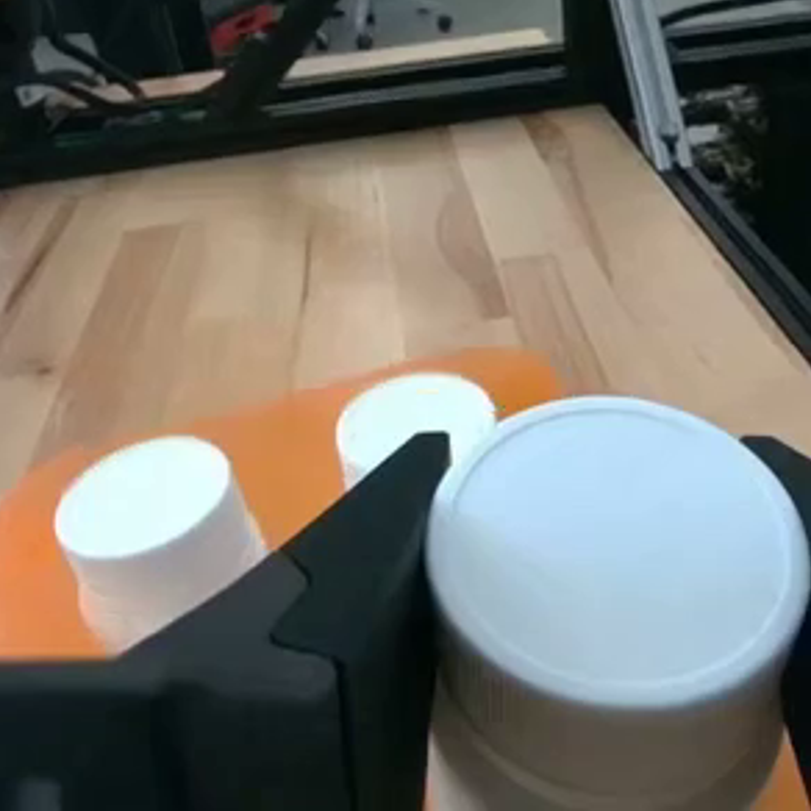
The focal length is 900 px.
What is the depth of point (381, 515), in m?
0.08
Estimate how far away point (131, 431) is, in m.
0.34
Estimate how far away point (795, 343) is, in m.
0.34
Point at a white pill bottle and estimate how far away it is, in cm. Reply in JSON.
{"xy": [612, 595], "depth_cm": 8.5}
